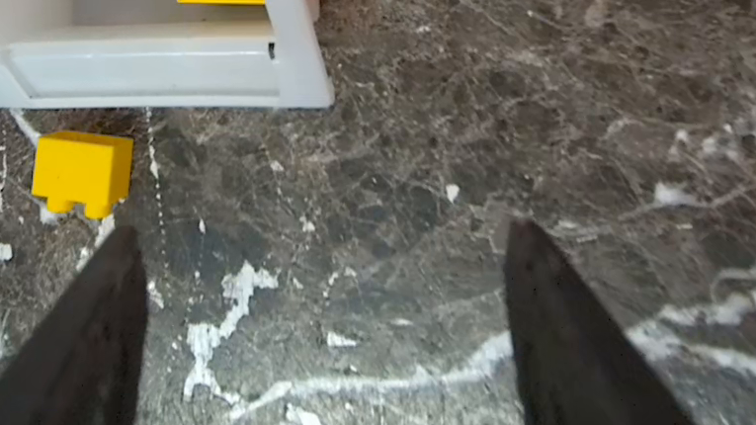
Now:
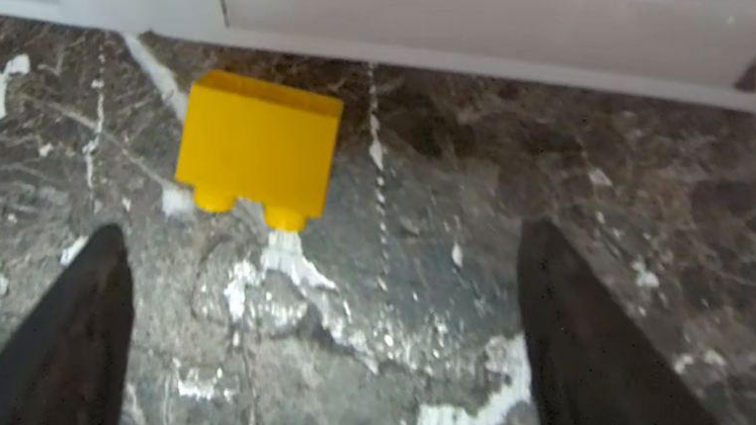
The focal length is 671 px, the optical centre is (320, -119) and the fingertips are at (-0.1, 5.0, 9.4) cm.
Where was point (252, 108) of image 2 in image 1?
[69, 147]
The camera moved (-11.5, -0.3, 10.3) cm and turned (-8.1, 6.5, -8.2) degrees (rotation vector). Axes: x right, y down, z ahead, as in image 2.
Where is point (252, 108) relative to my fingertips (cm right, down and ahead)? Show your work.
Match in image 1: (69, 147)
Lens distortion: small
Corrected for the turn = (69, 147) rotated by (8.1, -6.5, 8.2) degrees = (-39, 10)
Parallax in x = -39 - 252 = -291 px
Pixels from centre = -39 - 320 = -359 px
Depth = (focal length * move right - pixels from centre * move ahead) / parallax = (671 * (-11.5) - (-359) * 10.3) / (-291) = (-7716.5 - (-3697.7)) / (-291) = -4018.8 / (-291) = 13.8 cm
Right of the camera ≈ -1.4 cm
Down from the camera ≈ 4.4 cm
Offset = (right, down, depth) - fingertips = (-1.4, 4.4, 13.8) - (-0.1, 5.0, 9.4) = (-1.3, -0.6, 4.4) cm
Between the fingers? no
